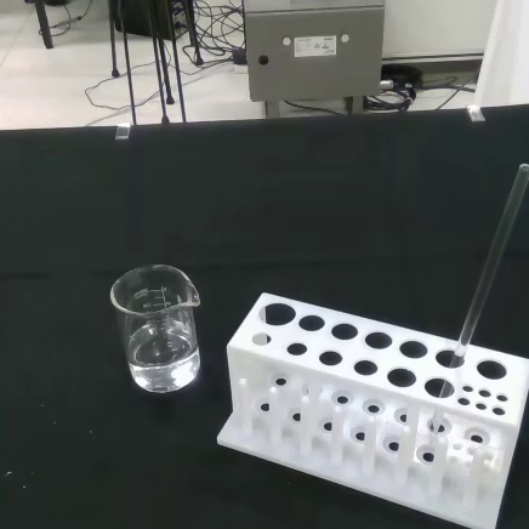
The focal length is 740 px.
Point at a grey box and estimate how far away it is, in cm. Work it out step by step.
Position in the image: (289, 67)
Edge pixels: (248, 50), (381, 50)
Size in the image = 381 - 248 = 133 px
Actual size: about 43.0 cm
Depth = focal length * actual size / size in the image = 740 * 43.0 / 133 = 239.2 cm
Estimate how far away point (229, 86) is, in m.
2.785
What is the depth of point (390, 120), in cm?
105.3
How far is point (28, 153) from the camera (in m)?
1.002
